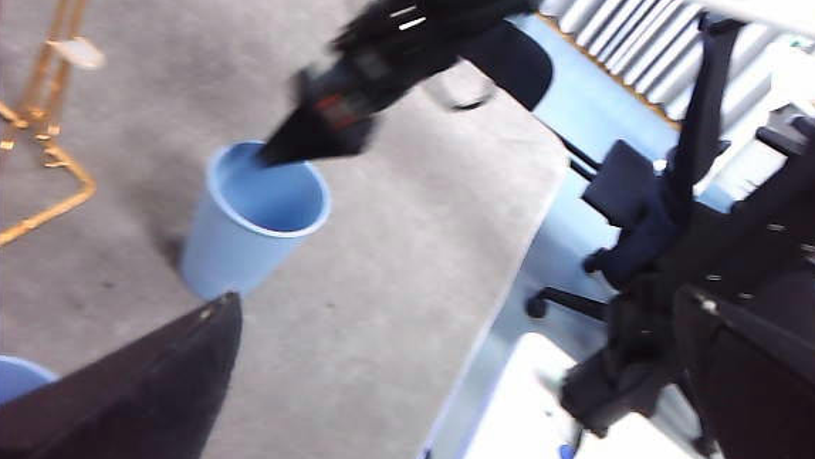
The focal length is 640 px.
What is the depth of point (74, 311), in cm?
42.3
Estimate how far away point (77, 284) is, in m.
0.435
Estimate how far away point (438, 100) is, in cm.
83.4
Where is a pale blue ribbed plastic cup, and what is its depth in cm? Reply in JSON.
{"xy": [257, 211], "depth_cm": 48.7}
